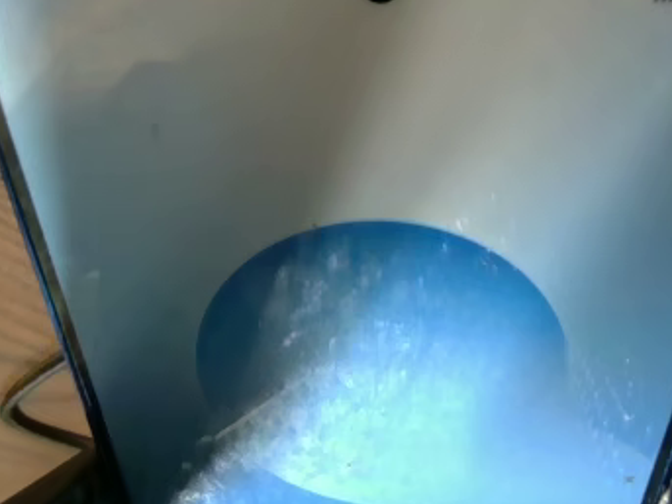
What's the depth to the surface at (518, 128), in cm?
It's about 6.1 cm away.
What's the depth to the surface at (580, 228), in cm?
It's about 6.5 cm away.
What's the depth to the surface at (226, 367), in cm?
It's about 7.8 cm away.
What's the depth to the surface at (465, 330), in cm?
It's about 7.2 cm away.
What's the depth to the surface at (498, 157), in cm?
It's about 6.2 cm away.
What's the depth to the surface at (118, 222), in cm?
It's about 7.0 cm away.
